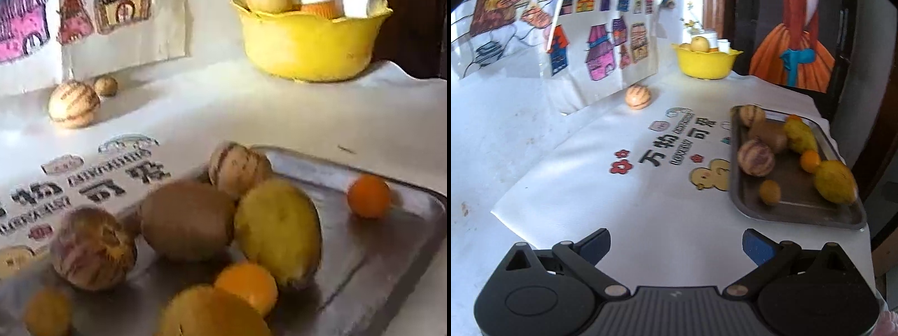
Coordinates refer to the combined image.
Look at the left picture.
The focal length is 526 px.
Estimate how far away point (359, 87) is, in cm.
63.1
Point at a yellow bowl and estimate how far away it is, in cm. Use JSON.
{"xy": [308, 42], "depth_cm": 58.3}
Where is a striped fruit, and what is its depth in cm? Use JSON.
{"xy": [72, 103], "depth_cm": 49.1}
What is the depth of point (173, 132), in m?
0.51
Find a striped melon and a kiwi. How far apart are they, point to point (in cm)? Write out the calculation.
Striped melon: pixel (93, 248), depth: about 28.0 cm
Kiwi: pixel (187, 221), depth: about 31.3 cm
Gap across the image: about 5.0 cm
Depth gap = 31.3 - 28.0 = 3.3 cm
Straight-line distance = sqrt(gap across the image^2 + depth gap^2) = sqrt(5.0^2 + 3.3^2) = 6.0 cm
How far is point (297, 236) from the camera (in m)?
0.29
